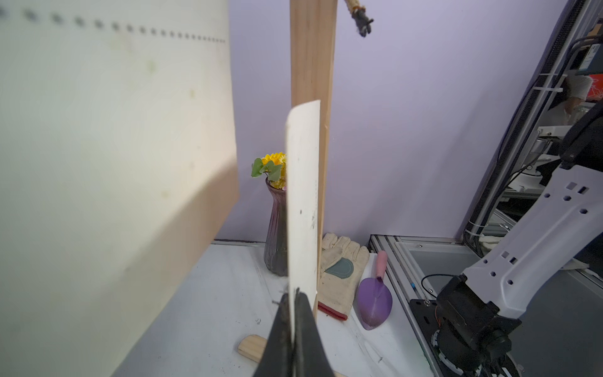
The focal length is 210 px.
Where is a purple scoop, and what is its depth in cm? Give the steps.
Pixel: (373, 295)
Opposite edges: (356, 292), (388, 288)
Apparent size = √((388 − 356)² + (292 − 288)²) = 32 px
Real size ≈ 7.1 cm
Distance = focal length × real size / apparent size = 210 × 7.1 / 32 = 46.6 cm
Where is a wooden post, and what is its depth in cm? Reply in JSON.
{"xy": [312, 13], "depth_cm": 12.9}
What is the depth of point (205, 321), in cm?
39.6
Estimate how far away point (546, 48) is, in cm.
46.2
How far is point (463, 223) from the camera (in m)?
0.653
